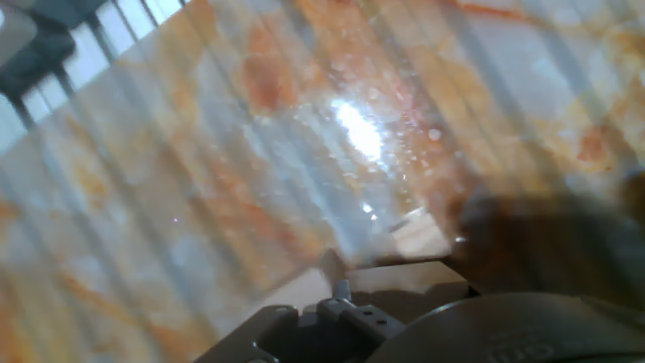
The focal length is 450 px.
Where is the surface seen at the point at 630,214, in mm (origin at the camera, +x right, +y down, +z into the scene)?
(196, 20, 297)

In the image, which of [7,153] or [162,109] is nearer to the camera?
[162,109]

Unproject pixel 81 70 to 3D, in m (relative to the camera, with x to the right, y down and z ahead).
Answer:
(-0.193, -0.088, 0.356)

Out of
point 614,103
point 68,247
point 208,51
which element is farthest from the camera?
point 68,247

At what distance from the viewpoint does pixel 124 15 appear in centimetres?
34.9

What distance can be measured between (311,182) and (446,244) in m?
0.104

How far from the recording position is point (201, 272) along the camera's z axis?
34.7 centimetres

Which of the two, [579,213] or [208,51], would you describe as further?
[208,51]

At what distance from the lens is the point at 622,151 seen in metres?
0.296

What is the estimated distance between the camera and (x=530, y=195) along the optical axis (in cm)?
30.6

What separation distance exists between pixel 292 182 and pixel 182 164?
0.086 m

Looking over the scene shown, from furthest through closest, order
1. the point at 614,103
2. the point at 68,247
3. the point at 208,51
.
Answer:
1. the point at 68,247
2. the point at 208,51
3. the point at 614,103

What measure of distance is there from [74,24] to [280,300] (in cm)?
26.7

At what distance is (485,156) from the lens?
0.310 m

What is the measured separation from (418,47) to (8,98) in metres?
0.325

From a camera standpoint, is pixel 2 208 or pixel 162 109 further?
pixel 2 208

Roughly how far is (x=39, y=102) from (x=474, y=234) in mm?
347

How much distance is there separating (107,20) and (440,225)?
294 mm

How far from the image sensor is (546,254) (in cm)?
30.7

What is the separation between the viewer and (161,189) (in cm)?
34.8

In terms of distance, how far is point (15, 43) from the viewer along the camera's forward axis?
309mm

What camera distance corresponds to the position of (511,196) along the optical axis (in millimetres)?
308

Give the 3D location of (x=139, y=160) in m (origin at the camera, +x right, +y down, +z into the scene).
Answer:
(-0.145, -0.017, 0.350)
